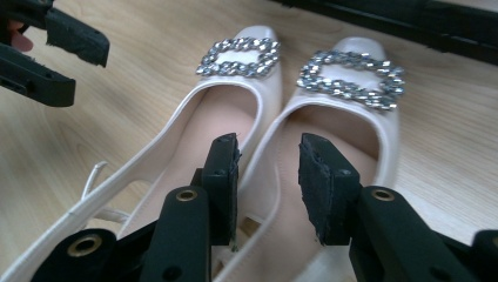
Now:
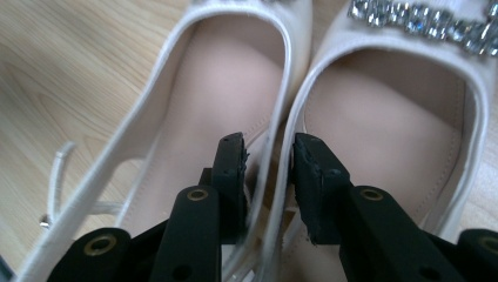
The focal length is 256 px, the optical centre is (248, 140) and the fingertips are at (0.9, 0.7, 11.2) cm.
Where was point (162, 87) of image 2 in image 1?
[174, 133]
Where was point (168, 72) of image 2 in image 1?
[180, 123]
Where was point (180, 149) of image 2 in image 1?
[180, 177]
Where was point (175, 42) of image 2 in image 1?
[187, 101]
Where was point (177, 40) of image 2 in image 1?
[189, 100]
